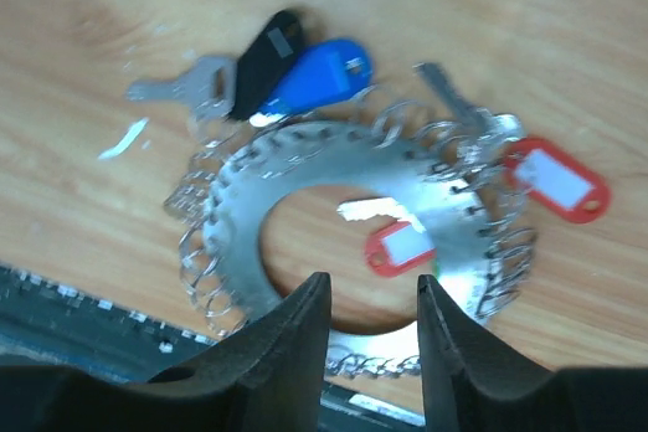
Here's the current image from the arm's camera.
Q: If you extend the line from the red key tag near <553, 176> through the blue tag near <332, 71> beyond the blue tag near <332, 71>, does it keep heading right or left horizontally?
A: left
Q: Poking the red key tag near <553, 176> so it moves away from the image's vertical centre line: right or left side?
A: left
